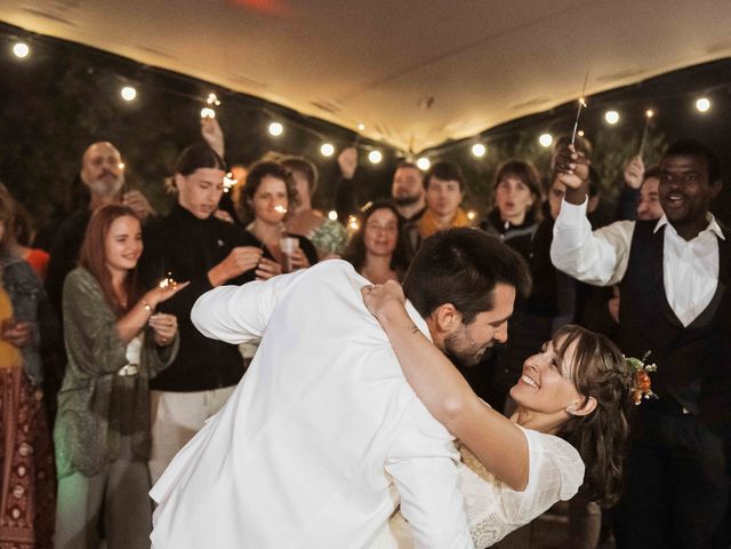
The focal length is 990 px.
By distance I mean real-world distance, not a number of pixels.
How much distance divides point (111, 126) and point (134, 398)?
140 cm

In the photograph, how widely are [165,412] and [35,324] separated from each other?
1.86 feet

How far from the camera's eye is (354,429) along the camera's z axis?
5.45 feet

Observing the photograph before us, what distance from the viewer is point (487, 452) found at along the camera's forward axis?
1.88m

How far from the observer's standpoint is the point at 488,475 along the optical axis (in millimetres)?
2143

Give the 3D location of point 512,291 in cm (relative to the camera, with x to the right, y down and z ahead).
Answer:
(29, 3, 195)

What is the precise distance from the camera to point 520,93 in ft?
14.9

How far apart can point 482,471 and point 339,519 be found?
53 cm

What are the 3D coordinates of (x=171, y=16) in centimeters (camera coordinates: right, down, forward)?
(-86, -115, 443)

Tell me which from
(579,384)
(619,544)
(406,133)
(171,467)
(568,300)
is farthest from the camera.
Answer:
(406,133)

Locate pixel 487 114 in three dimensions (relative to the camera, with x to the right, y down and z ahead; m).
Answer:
(0.58, -0.76, 4.75)

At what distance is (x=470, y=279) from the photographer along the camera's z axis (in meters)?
1.89

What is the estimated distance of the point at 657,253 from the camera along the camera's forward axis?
3.37 meters

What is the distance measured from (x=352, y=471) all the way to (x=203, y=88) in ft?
10.9

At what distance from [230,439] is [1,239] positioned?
7.08ft

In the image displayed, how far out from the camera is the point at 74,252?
159 inches

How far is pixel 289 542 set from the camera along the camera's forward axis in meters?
1.73

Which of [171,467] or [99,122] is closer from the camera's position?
[171,467]

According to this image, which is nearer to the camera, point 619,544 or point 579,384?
point 579,384

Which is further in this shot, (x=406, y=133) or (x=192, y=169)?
(x=406, y=133)

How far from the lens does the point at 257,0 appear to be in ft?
14.7

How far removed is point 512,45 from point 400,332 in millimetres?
2901

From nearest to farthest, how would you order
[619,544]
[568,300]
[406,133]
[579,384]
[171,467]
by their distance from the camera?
[171,467]
[579,384]
[619,544]
[568,300]
[406,133]
